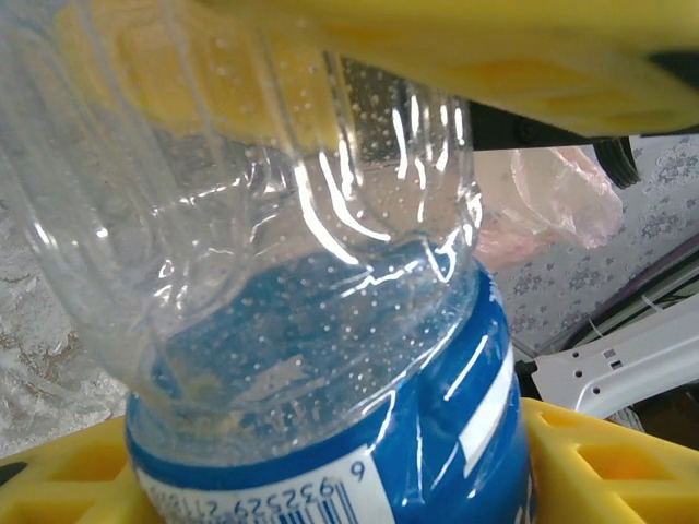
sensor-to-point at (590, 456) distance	68 millimeters.
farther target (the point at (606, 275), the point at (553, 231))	The point at (606, 275).
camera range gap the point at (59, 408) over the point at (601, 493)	231 millimeters.
